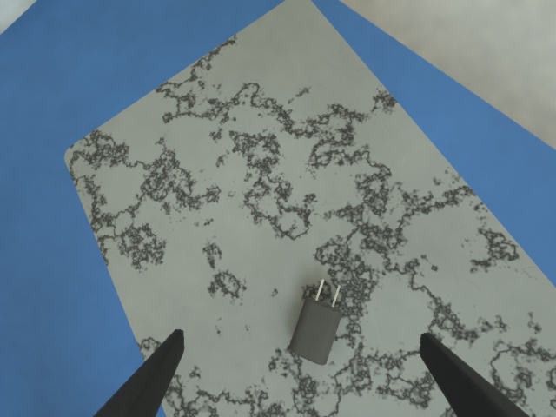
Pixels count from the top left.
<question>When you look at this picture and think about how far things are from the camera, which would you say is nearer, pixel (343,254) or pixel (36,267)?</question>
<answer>pixel (343,254)</answer>
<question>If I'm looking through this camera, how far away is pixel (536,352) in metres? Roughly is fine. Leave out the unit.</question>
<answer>0.22</answer>
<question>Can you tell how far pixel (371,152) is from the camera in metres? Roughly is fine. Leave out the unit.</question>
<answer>0.27</answer>
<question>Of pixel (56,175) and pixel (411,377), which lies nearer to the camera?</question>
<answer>pixel (411,377)</answer>
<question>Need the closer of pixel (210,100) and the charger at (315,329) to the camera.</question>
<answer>charger at (315,329)</answer>
